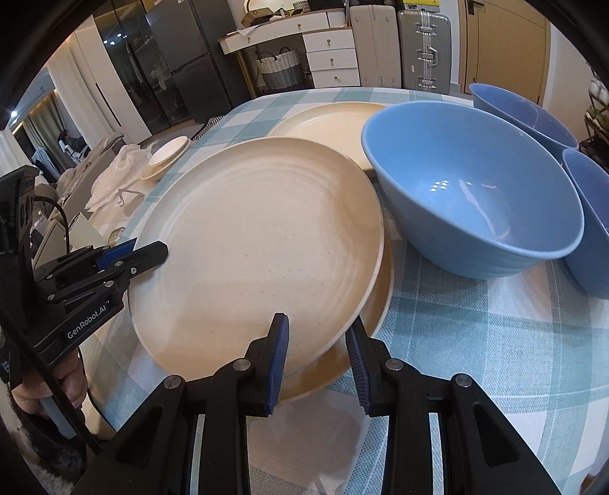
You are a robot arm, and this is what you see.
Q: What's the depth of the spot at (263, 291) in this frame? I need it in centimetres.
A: 14.7 centimetres
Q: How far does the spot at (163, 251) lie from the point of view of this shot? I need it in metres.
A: 0.174 metres
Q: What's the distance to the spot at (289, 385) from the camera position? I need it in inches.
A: 4.6 inches
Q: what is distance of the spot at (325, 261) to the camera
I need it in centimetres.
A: 14.5 centimetres
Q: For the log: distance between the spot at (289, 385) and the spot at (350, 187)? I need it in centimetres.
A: 13.3 centimetres
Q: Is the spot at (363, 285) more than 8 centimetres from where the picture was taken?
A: Yes
